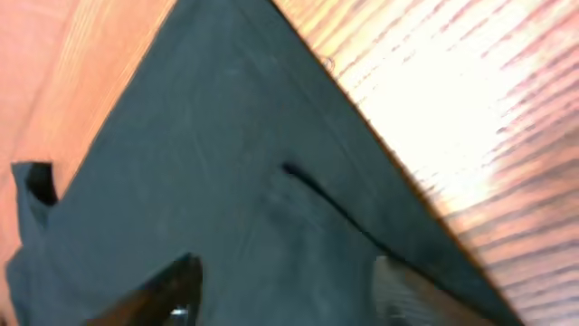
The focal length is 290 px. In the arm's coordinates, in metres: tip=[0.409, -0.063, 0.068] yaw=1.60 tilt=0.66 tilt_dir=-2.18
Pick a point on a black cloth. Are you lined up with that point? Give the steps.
Black cloth: at (226, 181)
Where the gripper would land, going straight down: (361, 220)
Offset right in the image ~ -0.102 m
Offset up in the image ~ 0.014 m
Image right, in the arm's axes = (cos(yaw), sin(yaw)) = (cos(1.60), sin(1.60)) = (-0.029, 1.000)
Image up, in the arm's axes = (-sin(yaw), cos(yaw)) = (-1.000, -0.029)
Move = offset right * image right + offset up * image up = -0.102 * (-0.029, 1.000) + 0.014 * (-1.000, -0.029) = (-0.011, -0.102) m
Goal = tip + move = (0.409, -0.063) + (-0.011, -0.102) = (0.398, -0.165) m
Distance to move = sqrt((-0.011)**2 + (-0.102)**2) = 0.103 m
Lined up (within 0.02 m)? 0.103 >= 0.02, so no
